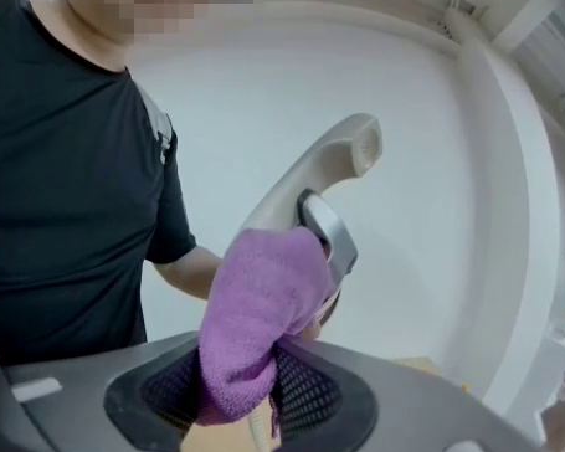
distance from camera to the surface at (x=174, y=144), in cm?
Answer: It's 29.4 cm away.
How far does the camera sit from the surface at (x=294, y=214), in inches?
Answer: Depth: 6.7 in.
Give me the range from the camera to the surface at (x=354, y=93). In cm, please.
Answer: Approximately 81.5 cm.
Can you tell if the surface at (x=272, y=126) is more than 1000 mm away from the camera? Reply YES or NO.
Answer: NO
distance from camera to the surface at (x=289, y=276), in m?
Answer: I'd say 0.100 m.
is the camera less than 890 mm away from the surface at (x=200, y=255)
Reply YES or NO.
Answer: YES
